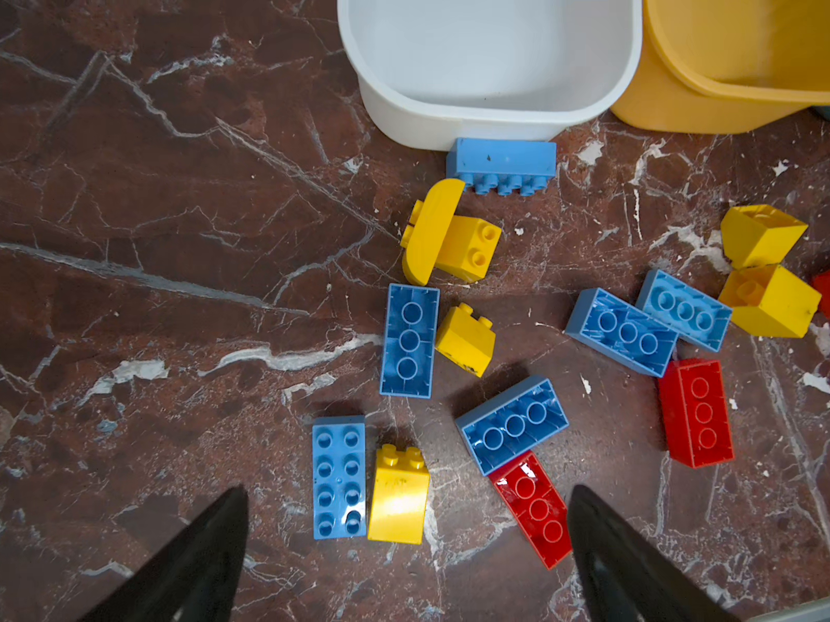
- From the wrist camera's view, if the gripper slides right, is it moving away from or toward the red lego at <521, 480>?
- toward
- With y pointing up, when moving the mouse from the blue lego at <507, 165> to the red lego at <521, 480>, is the vertical offset positive or negative?
- negative
- If you cut the photo in half but wanted to keep the part of the yellow tub at <738, 61>, which half would you keep, right or left?
- right
